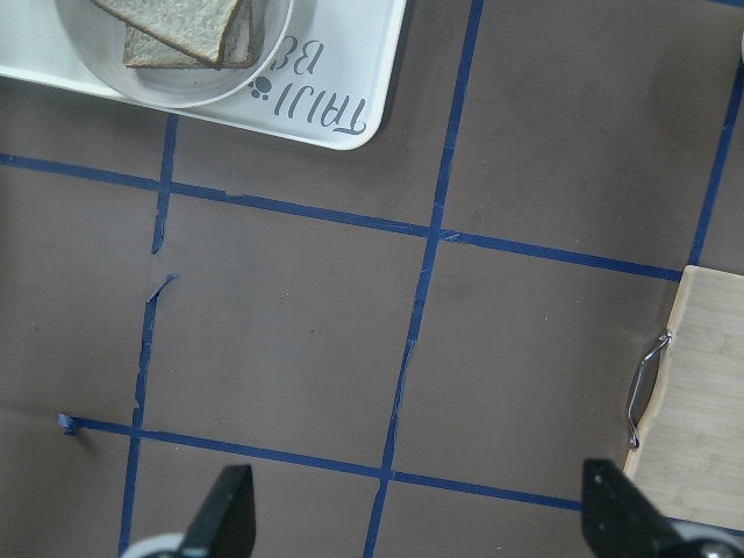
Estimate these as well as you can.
Prompt: How distant is the bread at (192,26) from the gripper fingertips in cm?
Response: 39.6 centimeters.

